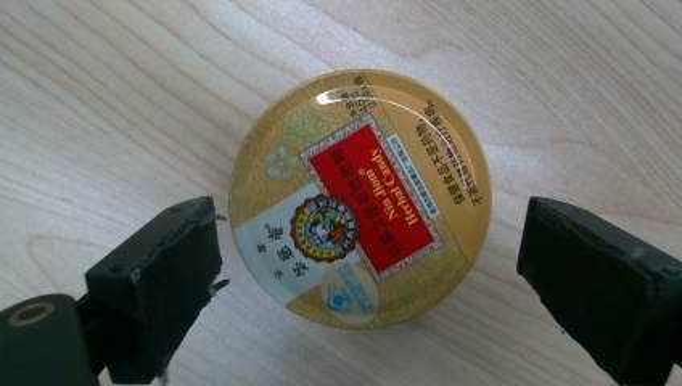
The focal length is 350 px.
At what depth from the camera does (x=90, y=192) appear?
0.109m

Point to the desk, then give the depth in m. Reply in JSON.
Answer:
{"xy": [121, 97], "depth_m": 0.106}

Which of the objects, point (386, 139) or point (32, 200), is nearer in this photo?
point (386, 139)

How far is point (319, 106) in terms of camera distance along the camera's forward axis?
0.086m

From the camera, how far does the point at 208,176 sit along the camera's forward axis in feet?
0.362

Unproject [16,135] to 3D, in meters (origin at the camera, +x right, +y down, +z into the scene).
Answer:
(-0.098, -0.017, 0.105)

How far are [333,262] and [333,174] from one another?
2.3 cm

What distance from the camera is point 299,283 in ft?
0.304

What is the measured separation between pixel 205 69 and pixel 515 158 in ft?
0.337

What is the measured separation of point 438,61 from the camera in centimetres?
10.9

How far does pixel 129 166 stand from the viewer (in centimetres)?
10.9

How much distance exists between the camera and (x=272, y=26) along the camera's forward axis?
105 mm

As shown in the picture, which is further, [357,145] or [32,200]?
[32,200]

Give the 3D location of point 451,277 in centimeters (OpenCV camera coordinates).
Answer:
(3.0, 2.3, 9.5)

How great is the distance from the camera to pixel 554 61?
0.366 ft

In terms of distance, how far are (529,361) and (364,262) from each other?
0.082 m

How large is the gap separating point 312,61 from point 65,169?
84mm

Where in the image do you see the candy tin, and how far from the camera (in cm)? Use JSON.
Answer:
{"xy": [359, 198], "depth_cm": 9.0}
